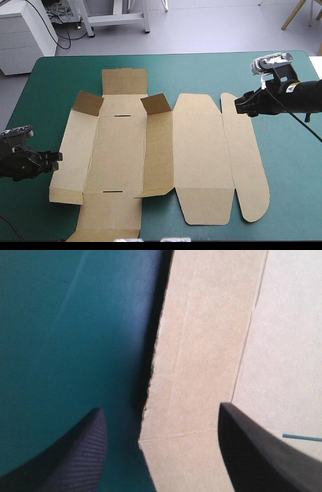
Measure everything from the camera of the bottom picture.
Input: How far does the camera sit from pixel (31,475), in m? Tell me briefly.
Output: The depth of pixel (31,475) is 0.068 m.
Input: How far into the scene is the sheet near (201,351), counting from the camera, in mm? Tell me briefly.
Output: The z-distance from the camera to the sheet near (201,351) is 222 mm.
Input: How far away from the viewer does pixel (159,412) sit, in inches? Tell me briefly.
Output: Along the camera's viewing axis, pixel (159,412) is 8.4 in out.
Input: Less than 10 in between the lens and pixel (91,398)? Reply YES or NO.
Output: YES
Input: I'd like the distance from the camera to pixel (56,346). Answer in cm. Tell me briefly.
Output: The estimated depth of pixel (56,346) from the camera is 20.8 cm.
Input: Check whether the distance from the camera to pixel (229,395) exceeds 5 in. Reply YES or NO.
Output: YES
